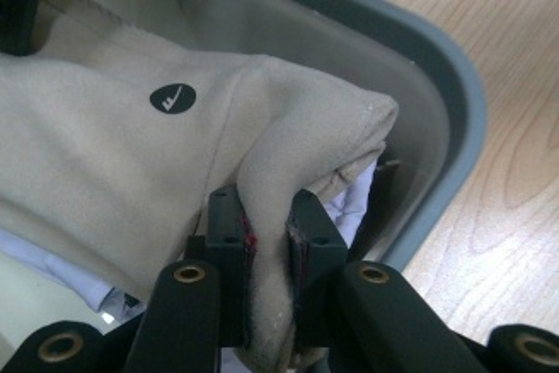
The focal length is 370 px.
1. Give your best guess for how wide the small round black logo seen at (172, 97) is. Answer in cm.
Best guess: 1.6cm.
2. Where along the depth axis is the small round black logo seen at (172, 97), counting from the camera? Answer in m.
Close to 0.125m.
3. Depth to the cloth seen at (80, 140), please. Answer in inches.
Roughly 4.6in.
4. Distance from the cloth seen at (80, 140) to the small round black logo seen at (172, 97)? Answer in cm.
It's about 3.3cm.
